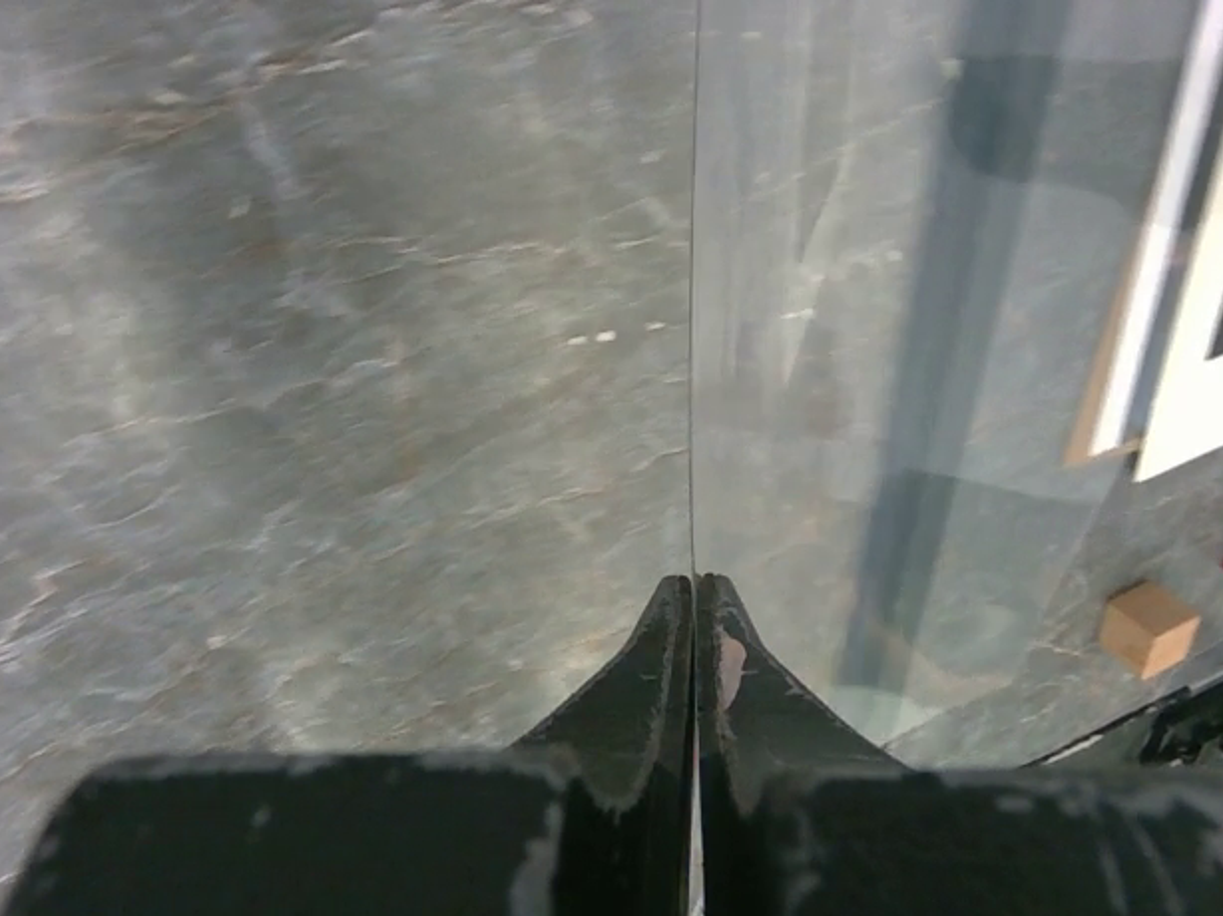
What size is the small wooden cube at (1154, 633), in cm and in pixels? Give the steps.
Actual span ≈ 4.4 cm
Endpoints: (1112, 599), (1183, 657)
Span in pixels = √((1183 - 1112)² + (657 - 599)²) = 92 px
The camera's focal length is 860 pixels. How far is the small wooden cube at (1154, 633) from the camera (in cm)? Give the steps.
Distance = focal length × actual span / span in pixels = 860 × 4.4 / 92 = 41.1 cm
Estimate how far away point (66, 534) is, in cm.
18.1
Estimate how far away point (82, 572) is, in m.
0.186
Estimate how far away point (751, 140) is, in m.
0.209
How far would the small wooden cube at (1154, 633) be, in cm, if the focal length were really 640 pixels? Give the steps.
Distance = focal length × actual span / span in pixels = 640 × 4.4 / 92 = 30.6 cm
